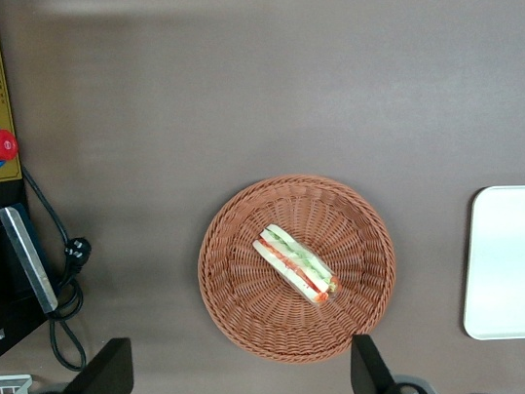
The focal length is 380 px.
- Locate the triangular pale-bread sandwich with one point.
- (298,263)
